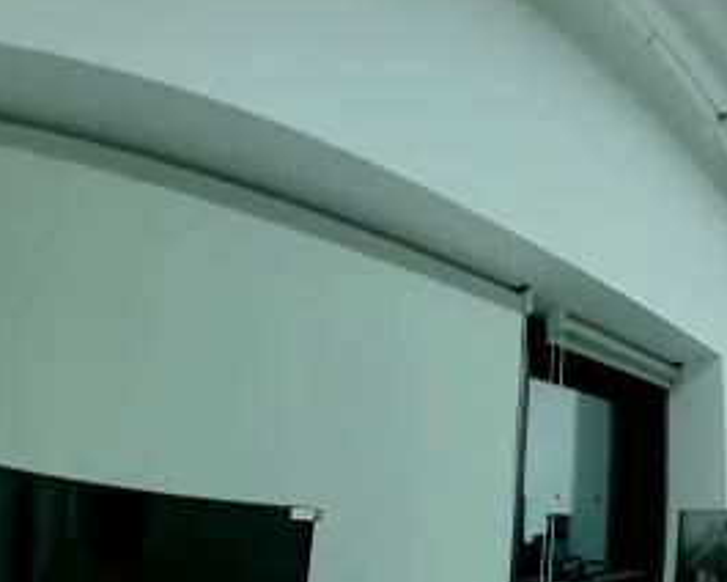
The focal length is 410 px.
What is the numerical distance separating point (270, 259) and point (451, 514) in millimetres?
639

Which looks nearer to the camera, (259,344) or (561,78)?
(259,344)

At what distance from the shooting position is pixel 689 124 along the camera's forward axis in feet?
5.393

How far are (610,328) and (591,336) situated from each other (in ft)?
0.288

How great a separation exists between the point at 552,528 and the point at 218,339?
1.101 m

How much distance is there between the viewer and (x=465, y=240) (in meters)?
0.953

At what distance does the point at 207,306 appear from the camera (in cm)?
78.2

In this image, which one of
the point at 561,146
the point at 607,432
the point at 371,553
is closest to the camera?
the point at 371,553

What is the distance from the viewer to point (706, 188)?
1.621m

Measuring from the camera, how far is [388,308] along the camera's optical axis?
35.59 inches

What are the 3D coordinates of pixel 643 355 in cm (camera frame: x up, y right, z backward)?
(-19.4, 97.9, -123.2)

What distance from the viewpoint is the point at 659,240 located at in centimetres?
120.3

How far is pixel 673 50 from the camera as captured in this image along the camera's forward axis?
1290mm

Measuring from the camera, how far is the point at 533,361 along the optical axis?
1162 mm

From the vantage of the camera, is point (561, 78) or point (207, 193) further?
point (561, 78)

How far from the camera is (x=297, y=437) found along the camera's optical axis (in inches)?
29.46

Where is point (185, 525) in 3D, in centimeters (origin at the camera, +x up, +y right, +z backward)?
(-20.1, -17.7, -35.3)

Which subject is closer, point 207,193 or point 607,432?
point 207,193

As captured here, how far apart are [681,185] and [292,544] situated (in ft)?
6.347

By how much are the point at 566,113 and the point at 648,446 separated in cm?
127.6

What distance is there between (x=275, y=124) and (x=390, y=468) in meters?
0.673

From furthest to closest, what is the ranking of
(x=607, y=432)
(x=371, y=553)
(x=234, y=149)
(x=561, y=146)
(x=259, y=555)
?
1. (x=607, y=432)
2. (x=561, y=146)
3. (x=234, y=149)
4. (x=371, y=553)
5. (x=259, y=555)

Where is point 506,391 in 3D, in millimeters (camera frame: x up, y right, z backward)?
(-237, 337, -942)
